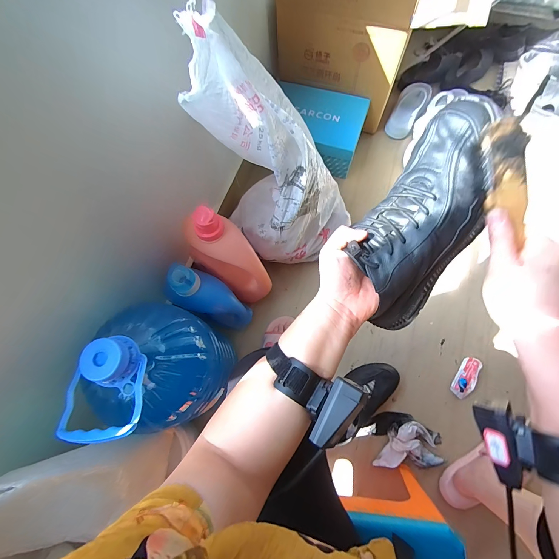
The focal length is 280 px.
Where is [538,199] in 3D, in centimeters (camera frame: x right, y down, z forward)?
(92.8, -28.7, 101.1)

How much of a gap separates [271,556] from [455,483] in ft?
2.350

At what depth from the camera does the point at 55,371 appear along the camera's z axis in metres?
0.636

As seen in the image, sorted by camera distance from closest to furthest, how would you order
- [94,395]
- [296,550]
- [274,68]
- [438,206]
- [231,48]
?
[296,550] < [438,206] < [94,395] < [231,48] < [274,68]

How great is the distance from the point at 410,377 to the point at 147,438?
0.677 metres

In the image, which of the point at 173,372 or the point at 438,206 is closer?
the point at 438,206

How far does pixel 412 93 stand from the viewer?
1110 millimetres

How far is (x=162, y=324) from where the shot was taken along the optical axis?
48.3cm

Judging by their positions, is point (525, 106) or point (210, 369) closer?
point (210, 369)

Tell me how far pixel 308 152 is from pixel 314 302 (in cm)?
38.7

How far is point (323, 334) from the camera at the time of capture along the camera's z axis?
0.306 meters

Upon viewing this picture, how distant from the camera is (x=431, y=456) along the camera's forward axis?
72.3cm

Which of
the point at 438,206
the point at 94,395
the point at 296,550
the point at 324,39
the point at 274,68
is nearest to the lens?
the point at 296,550

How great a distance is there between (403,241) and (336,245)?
2.73 inches

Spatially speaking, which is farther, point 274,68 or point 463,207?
point 274,68

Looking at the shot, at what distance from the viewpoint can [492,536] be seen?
0.639 metres

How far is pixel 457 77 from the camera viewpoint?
116.5cm

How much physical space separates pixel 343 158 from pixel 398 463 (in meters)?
0.908

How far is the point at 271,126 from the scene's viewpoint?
462mm

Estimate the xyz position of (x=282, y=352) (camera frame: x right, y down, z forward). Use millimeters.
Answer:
(3, 79, 308)

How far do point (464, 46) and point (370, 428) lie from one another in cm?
161.5

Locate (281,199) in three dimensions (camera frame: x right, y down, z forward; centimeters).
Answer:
(0.5, -18.0, 63.3)

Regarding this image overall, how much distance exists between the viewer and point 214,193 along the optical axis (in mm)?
886
